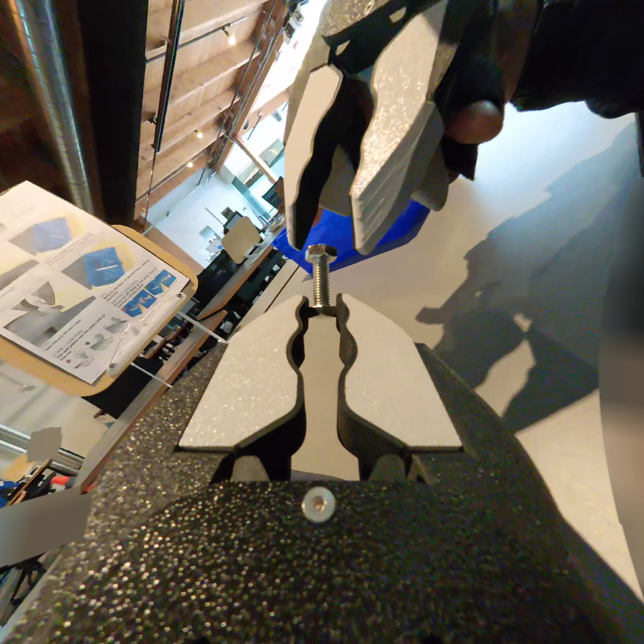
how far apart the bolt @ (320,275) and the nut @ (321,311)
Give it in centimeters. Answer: About 1.7 centimeters apart.
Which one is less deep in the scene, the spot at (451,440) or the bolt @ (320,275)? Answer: The closer one is the spot at (451,440).
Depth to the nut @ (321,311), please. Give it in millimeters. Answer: It's 122 millimeters away.
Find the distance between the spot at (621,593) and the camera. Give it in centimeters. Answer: Its depth is about 8.4 centimeters.
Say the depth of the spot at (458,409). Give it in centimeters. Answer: Its depth is about 7.3 centimeters.
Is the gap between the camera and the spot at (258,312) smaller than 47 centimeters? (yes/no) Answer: no
